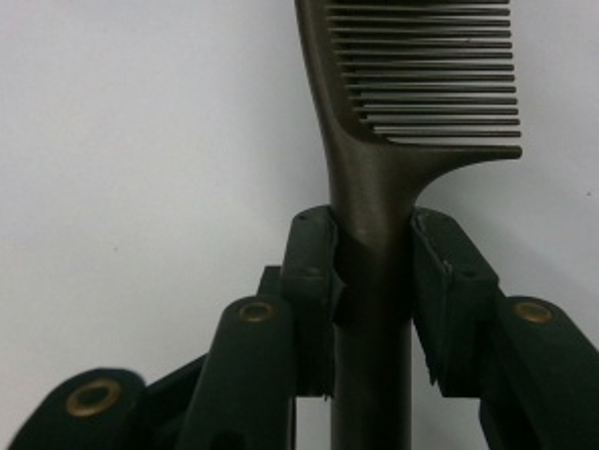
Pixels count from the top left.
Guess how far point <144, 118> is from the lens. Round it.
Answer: 16 cm.
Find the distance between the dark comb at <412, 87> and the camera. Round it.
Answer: 9 cm.
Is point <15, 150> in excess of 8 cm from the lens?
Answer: Yes.
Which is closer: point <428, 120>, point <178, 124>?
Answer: Point <428, 120>.
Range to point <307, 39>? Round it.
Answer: 9 cm.
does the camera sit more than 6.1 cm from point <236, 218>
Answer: Yes.
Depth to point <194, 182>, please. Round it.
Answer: 15 cm.
